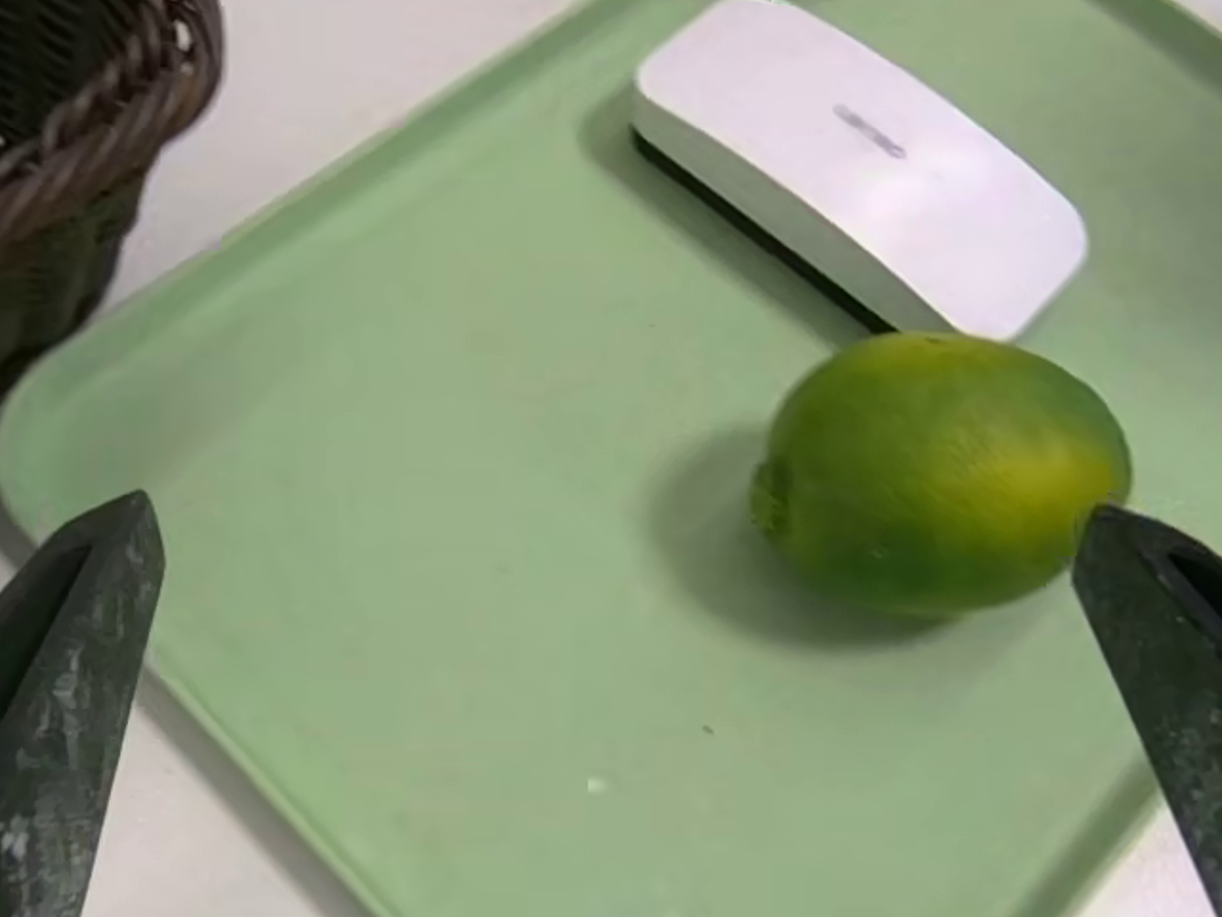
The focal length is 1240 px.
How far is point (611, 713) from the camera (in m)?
0.294
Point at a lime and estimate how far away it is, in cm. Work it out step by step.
Position in the image: (948, 453)
Edges: (898, 614), (988, 342)
Size in pixels = √((988 - 898)² + (614 - 342)²) = 287 px
True size ≈ 6.3 cm
Depth = focal length × true size / size in pixels = 1240 × 6.3 / 287 = 27.2 cm
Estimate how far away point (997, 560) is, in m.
0.267
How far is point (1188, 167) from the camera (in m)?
0.383
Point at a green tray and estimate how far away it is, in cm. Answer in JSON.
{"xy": [726, 822], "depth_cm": 28.6}
